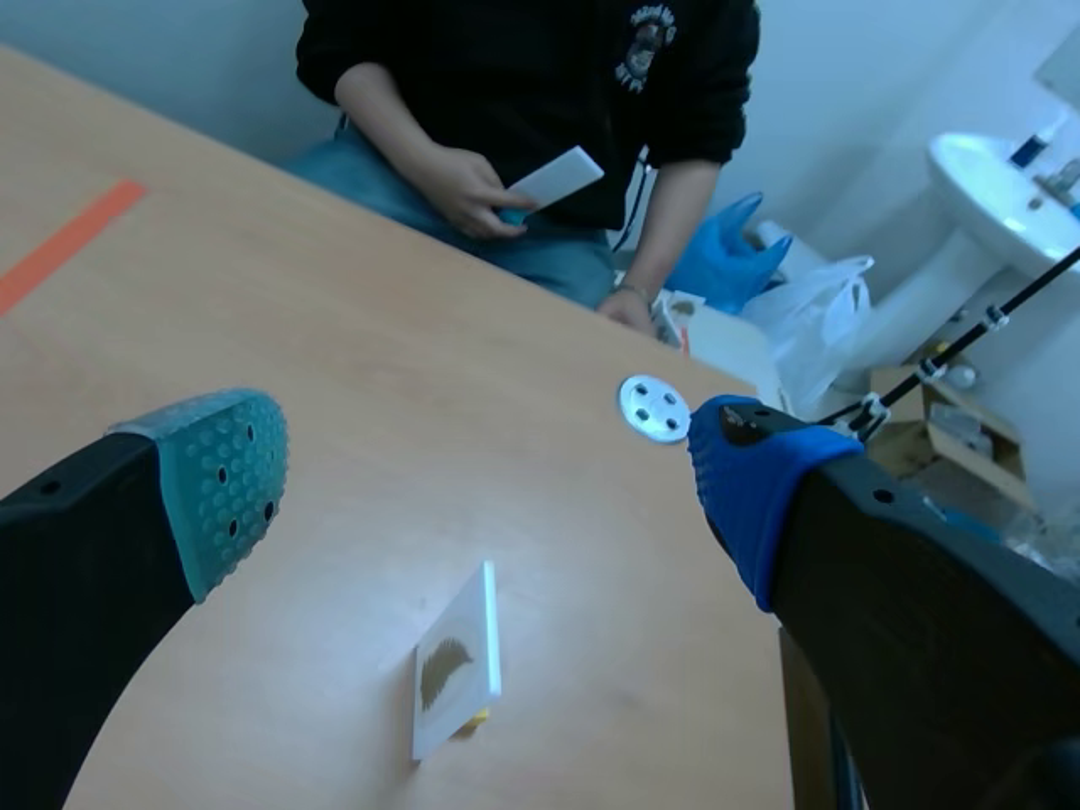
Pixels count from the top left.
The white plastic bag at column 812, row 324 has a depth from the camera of 1663 millimetres.
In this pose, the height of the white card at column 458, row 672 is 105 millimetres.
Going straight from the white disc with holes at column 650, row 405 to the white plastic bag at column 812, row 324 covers 1225 millimetres.
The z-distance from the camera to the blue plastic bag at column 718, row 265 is 1702 millimetres.
